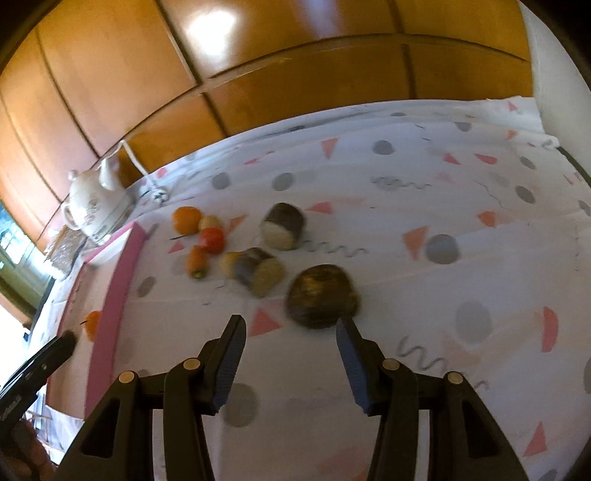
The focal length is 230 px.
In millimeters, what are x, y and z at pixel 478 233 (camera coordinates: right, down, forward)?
(156, -9, 151)

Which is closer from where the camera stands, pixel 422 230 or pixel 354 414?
pixel 354 414

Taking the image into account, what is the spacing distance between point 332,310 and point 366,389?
72 millimetres

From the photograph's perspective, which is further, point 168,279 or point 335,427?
point 168,279

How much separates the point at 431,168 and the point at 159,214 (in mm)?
390

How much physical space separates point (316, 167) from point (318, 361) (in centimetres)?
22.8

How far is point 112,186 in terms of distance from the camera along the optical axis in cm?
38.5

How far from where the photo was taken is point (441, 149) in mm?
241

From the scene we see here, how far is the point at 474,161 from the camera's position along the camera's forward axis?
0.212 meters

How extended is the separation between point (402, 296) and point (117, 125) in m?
0.641

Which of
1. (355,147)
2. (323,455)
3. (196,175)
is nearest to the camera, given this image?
(323,455)

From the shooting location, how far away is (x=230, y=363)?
84 millimetres

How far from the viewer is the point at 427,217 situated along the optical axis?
0.181 meters

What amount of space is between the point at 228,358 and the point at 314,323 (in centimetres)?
6.8

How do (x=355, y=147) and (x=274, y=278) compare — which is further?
(x=355, y=147)

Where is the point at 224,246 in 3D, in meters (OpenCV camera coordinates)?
(-0.074, 0.006, 0.229)

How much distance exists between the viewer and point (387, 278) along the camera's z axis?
155 mm

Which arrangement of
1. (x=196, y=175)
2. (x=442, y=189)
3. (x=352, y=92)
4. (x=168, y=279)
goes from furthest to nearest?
1. (x=196, y=175)
2. (x=352, y=92)
3. (x=168, y=279)
4. (x=442, y=189)

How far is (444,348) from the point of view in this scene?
107 millimetres

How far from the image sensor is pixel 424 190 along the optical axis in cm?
20.5

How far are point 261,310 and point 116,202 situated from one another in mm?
469

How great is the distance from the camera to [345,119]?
36.1 cm

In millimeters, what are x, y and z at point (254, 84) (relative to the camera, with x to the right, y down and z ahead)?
(-73, -294, 355)
